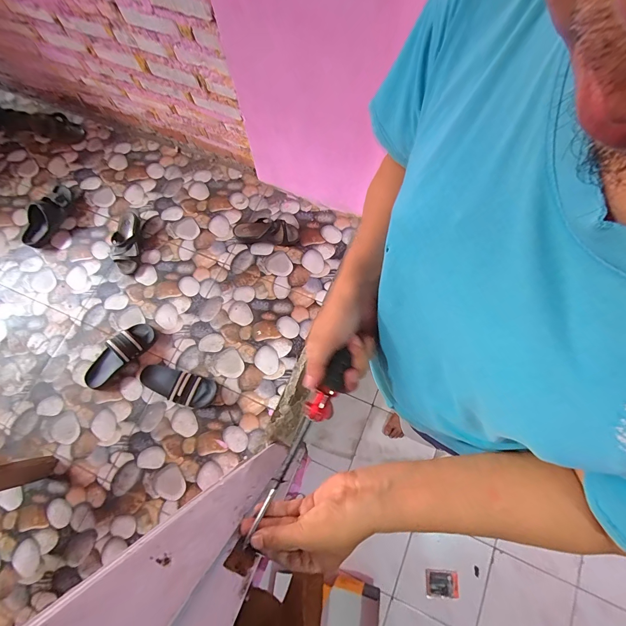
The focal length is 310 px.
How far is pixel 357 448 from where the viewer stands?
4.047 feet

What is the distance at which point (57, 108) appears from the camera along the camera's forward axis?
1.307m

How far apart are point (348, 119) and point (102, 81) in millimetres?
902

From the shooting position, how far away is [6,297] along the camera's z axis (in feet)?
3.707

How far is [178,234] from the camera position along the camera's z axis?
116.9 centimetres

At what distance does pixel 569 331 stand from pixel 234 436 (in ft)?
3.155

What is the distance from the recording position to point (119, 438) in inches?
38.67

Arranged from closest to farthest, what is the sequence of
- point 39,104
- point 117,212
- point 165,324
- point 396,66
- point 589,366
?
1. point 589,366
2. point 396,66
3. point 165,324
4. point 117,212
5. point 39,104

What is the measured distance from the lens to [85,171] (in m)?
1.257

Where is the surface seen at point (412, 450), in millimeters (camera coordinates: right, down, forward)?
(396, 547, 1231)

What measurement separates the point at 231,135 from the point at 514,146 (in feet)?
3.613

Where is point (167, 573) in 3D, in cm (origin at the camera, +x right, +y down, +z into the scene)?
(-11.1, 19.8, 23.6)

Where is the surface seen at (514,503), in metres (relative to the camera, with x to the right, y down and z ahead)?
(0.192, 0.182, 0.296)

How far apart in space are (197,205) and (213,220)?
90mm

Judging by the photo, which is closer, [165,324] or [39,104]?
[165,324]

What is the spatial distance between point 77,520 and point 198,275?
824 millimetres

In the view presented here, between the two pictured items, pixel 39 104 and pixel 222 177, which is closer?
pixel 222 177

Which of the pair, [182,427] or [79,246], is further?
[79,246]

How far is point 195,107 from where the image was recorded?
1.022 m

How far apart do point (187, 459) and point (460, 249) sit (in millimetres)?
1008

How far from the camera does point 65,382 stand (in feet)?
3.413

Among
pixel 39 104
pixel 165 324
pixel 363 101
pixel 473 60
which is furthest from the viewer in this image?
pixel 39 104

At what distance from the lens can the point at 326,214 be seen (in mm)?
1173
